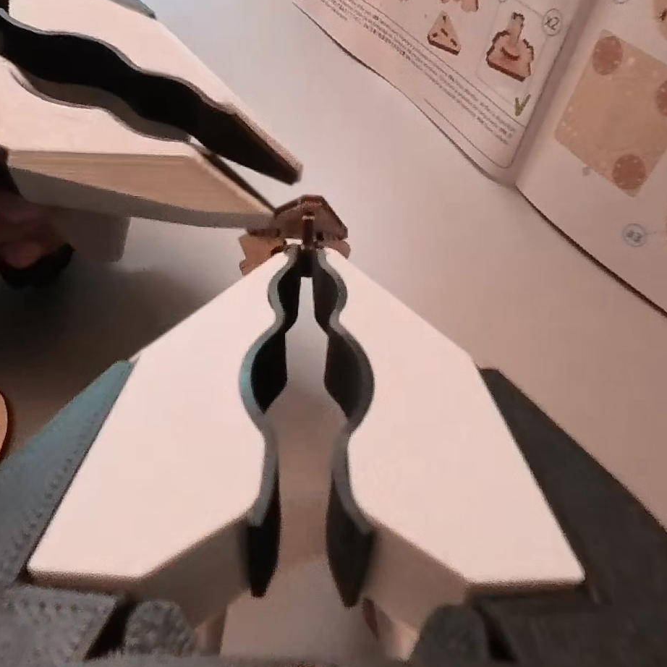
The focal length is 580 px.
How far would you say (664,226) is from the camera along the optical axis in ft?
0.598

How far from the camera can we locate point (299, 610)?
0.564 feet

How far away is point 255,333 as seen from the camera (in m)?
0.101

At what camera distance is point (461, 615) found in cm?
6.2

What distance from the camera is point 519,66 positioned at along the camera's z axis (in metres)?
0.204

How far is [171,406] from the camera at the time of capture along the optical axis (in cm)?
8.6

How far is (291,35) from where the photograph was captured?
299 mm

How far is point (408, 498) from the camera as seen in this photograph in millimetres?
75

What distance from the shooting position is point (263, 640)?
0.556 feet
